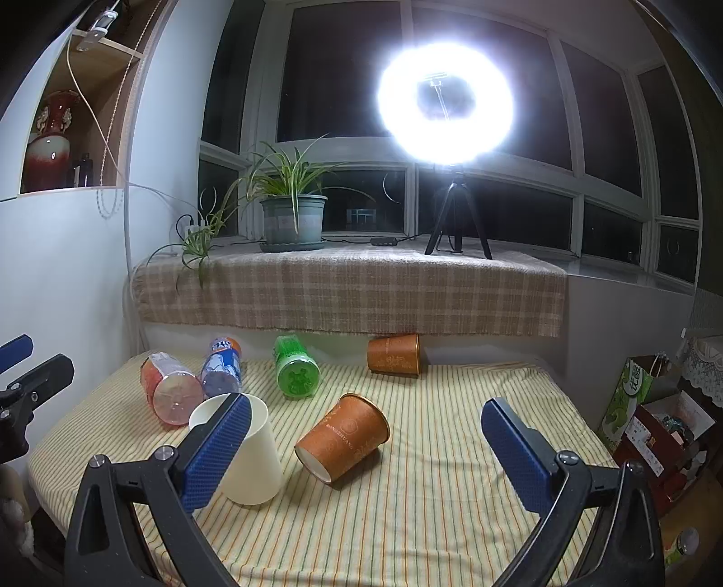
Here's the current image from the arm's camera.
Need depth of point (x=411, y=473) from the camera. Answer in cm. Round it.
~26 cm.
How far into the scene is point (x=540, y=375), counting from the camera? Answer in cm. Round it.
~43 cm.
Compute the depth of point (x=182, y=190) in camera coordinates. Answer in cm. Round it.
~63 cm.
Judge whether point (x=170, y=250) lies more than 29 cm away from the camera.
Yes.
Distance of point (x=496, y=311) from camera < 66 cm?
Yes.
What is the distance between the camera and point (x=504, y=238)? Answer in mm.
~1175 mm.
